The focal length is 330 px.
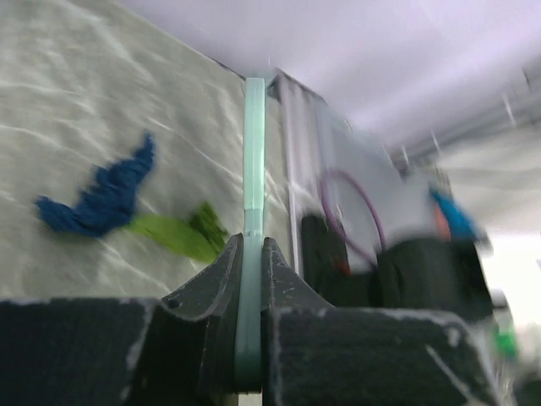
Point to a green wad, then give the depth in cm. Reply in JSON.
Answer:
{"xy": [179, 236], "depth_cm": 24.7}

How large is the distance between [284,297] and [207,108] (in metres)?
0.271

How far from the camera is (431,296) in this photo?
24.0 centimetres

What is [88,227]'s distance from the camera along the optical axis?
203mm

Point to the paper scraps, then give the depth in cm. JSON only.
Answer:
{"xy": [106, 204], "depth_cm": 21.2}

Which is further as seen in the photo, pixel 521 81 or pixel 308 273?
pixel 521 81

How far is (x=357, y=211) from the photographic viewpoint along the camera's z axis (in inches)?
18.18

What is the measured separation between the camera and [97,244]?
210 mm

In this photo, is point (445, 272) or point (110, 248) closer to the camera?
point (110, 248)

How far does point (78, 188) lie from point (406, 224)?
19.63 inches

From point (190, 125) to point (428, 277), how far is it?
23.3cm

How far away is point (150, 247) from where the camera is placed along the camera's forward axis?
234 mm

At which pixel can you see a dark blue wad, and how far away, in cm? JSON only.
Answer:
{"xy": [85, 212], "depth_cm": 20.4}

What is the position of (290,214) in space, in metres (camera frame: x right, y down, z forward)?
(0.022, 0.010, 0.355)

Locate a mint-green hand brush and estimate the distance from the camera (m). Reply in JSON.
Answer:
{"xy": [254, 161], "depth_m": 0.151}

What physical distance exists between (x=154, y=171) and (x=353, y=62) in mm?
293

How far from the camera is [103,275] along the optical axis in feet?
0.679

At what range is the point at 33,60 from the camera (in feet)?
0.716

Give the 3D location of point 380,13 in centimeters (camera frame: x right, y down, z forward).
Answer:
(12.0, -20.7, 35.3)

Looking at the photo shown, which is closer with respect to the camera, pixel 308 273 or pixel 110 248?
pixel 110 248

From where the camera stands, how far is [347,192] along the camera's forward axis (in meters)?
0.457
